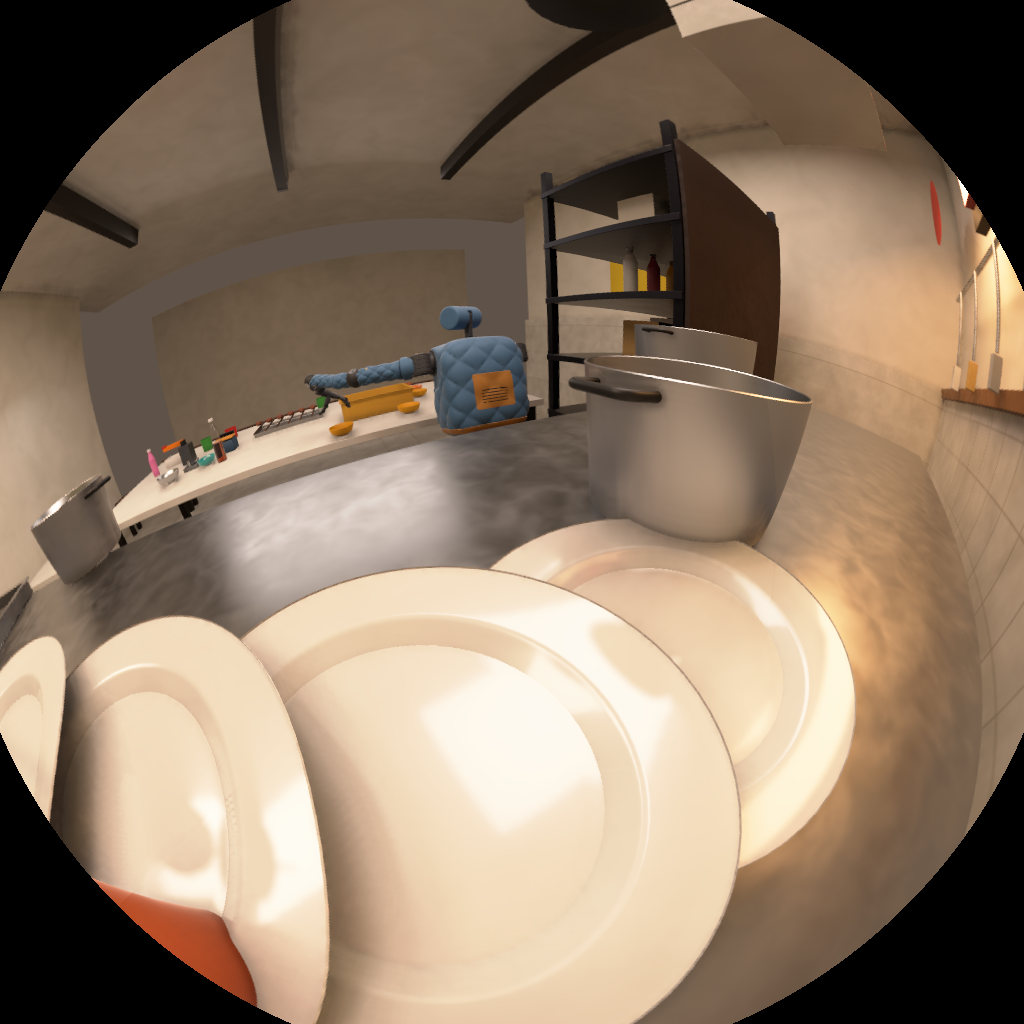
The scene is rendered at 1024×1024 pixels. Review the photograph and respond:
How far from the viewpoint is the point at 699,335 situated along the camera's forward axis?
0.62m

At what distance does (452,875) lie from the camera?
3.05 inches

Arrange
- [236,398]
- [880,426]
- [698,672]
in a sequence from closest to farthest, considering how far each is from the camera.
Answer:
[698,672] < [880,426] < [236,398]

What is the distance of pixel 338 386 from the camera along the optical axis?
135.8 centimetres

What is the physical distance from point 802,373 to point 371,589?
2.65 metres

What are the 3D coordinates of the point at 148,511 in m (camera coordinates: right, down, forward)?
(-1.919, -0.003, 1.021)

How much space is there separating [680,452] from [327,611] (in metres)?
0.29

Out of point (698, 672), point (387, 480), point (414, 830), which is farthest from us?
point (387, 480)

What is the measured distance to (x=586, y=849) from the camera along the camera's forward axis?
8.7 cm

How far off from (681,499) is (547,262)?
1631mm

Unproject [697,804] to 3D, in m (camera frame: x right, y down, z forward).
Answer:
(0.078, 0.123, 0.087)

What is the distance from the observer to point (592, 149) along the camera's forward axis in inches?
68.93

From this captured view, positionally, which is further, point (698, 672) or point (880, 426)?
point (880, 426)

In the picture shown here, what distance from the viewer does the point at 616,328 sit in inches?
113.96

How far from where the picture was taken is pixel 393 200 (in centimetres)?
270.0

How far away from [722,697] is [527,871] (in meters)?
0.15

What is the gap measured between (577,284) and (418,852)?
417.4 cm

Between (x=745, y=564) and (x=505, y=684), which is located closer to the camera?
(x=505, y=684)

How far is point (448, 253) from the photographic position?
219.41 inches

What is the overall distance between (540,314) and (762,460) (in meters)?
4.49

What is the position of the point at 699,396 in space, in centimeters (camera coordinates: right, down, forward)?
(14.0, -8.7, 21.5)

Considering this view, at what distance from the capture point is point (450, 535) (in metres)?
0.34

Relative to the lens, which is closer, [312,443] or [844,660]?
[844,660]
